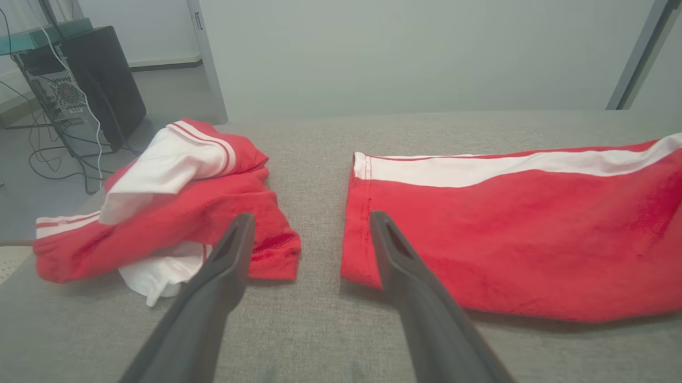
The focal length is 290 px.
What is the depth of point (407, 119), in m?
0.41
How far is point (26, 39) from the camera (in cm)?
76.4
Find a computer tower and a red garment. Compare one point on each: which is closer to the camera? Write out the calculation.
Computer tower: at (90, 52), depth ≈ 101.2 cm
Red garment: at (190, 184), depth ≈ 21.5 cm
Compare the depths: 21.5 < 101.2
Answer: red garment
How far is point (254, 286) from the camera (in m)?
0.20
